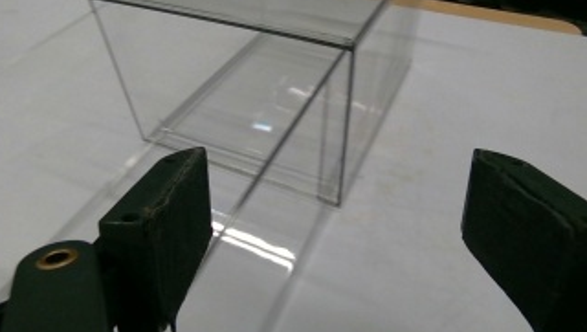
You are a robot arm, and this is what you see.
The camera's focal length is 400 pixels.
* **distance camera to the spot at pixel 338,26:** 15.7 inches
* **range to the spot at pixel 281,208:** 9.9 inches
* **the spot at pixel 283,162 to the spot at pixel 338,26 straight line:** 7.5 inches
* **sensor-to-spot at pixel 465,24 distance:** 16.4 inches
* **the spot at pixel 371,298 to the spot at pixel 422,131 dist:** 5.7 inches
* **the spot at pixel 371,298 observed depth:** 8.2 inches
